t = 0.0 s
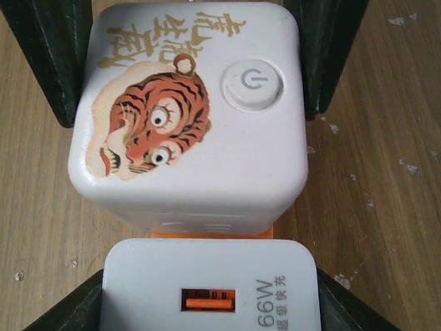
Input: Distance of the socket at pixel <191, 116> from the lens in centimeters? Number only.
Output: 7.7
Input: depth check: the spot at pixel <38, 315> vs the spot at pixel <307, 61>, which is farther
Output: spot at pixel <38, 315>
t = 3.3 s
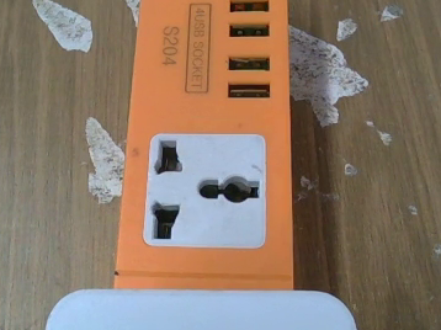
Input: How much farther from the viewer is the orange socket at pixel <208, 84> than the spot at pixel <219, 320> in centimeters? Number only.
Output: 7.4
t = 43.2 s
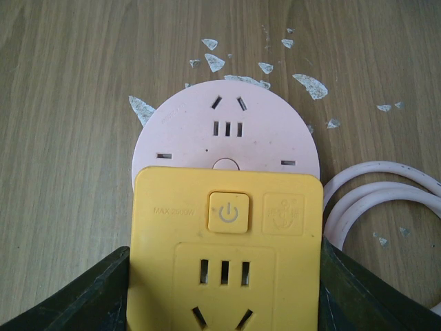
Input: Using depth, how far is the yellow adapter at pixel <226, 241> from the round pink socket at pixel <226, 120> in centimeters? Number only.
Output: 8.2
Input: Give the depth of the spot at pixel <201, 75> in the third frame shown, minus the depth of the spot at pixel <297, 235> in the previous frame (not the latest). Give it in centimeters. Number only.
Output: 3.6
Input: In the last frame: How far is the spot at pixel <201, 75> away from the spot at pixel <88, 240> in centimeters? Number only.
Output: 13.6
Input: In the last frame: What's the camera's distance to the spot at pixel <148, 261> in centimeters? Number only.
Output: 8.2
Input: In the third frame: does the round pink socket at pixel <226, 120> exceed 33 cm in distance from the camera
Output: Nope.
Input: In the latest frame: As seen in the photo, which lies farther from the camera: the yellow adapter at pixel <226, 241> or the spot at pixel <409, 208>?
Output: spot at pixel <409, 208>
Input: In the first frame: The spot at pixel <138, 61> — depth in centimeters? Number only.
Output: 8.1
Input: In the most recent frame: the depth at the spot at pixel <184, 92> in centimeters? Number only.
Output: 15.2
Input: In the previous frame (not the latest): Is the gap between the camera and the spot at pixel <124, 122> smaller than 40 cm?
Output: Yep.
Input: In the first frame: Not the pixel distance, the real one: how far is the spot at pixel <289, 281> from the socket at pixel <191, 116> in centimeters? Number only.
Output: 4.5
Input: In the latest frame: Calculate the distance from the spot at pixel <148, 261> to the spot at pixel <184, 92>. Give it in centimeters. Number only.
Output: 10.0
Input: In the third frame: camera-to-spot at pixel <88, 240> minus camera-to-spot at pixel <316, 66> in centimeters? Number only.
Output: -2.7
